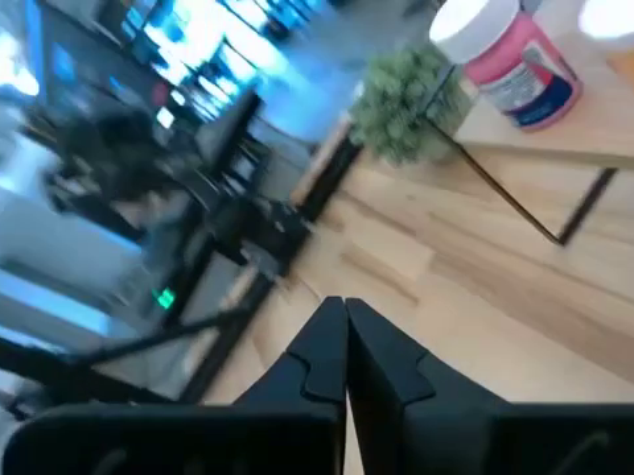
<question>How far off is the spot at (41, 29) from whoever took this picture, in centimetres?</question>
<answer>approx. 101.5 centimeters</answer>
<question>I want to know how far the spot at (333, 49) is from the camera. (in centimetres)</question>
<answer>approx. 372.6 centimeters</answer>
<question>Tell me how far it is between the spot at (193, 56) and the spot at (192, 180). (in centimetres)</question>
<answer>approx. 430.0 centimeters</answer>
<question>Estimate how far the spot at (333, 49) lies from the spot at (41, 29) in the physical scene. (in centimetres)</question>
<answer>approx. 304.7 centimeters</answer>
